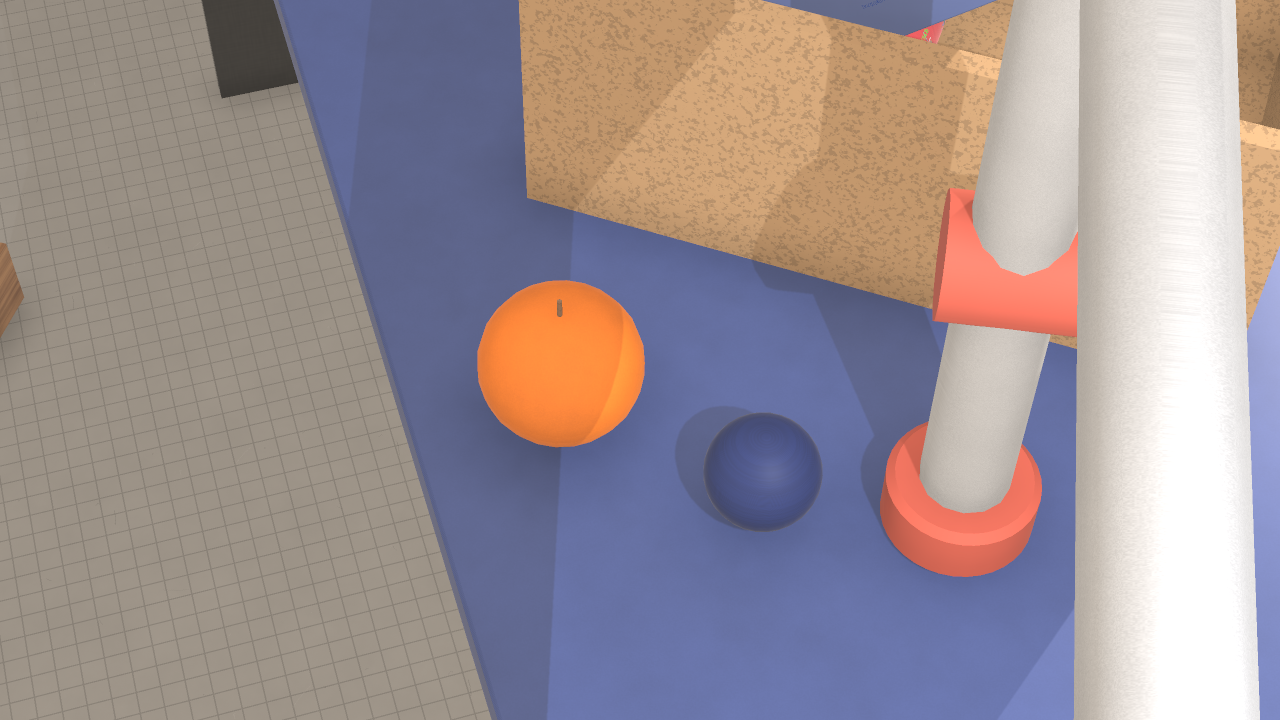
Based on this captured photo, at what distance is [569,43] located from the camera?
1.051 metres

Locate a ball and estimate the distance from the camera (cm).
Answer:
[762, 472], 98.1 cm

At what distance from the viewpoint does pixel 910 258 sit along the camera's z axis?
108.5 centimetres

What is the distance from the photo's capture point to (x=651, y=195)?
1117 mm

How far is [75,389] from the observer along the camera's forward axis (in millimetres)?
2033

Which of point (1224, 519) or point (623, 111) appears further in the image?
point (623, 111)

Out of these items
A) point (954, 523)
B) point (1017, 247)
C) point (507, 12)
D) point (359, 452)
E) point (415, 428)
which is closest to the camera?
point (1017, 247)

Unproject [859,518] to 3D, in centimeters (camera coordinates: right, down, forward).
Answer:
(10.6, 7.7, 102.8)

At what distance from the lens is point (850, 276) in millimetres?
1111

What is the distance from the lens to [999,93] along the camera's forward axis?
80.0cm

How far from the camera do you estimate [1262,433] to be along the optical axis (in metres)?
1.062

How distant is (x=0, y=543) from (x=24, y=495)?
5.4 centimetres

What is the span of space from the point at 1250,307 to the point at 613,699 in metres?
0.362

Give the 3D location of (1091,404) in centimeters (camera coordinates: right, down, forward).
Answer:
(11.3, 1.1, 53.1)

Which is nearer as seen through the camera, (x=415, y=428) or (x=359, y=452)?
(x=415, y=428)

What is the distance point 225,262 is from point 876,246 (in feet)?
3.860

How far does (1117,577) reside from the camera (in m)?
0.502

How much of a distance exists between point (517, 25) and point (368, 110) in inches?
4.21
